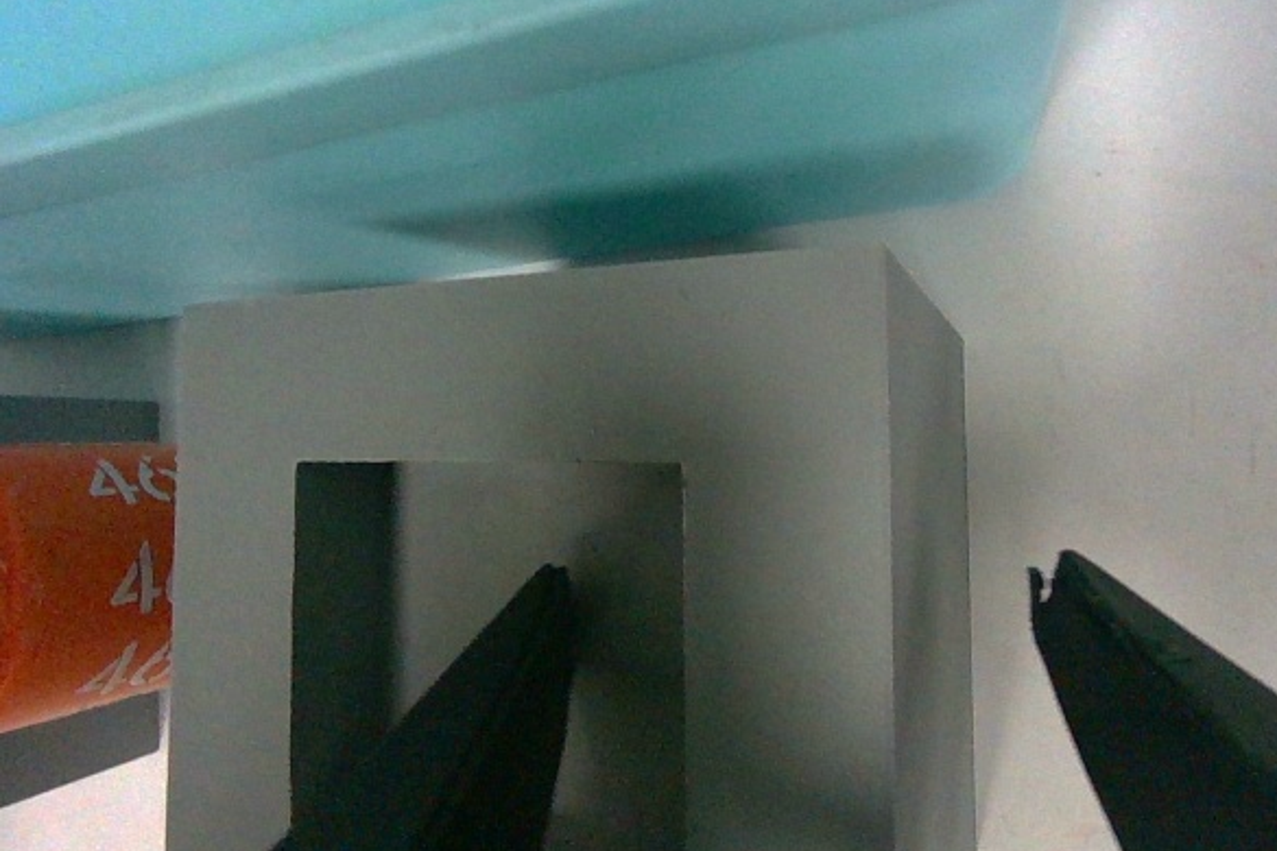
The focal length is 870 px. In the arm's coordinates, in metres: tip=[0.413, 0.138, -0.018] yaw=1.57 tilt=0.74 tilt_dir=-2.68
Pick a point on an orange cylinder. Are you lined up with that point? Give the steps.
Orange cylinder: at (84, 509)
Going straight down, the gripper lands at: (768, 578)
Gap right in the image ≈ -0.115 m
Gap up in the image ≈ 0.006 m
Image right, in the arm's axes = (cos(yaw), sin(yaw)) = (cos(1.57), sin(1.57)) = (0.001, 1.000)
Image up, in the arm's axes = (-sin(yaw), cos(yaw)) = (-1.000, 0.001)
Move = gap right * image right + gap up * image up = -0.115 * (0.001, 1.000) + 0.006 * (-1.000, 0.001) = (-0.006, -0.115) m
New position = tip + move = (0.413, 0.138) + (-0.006, -0.115) = (0.407, 0.023) m
Distance to move = sqrt((-0.006)^2 + (-0.115)^2) = 0.115 m
Lined up (within 0.02 m)? 0.115 >= 0.02, so no
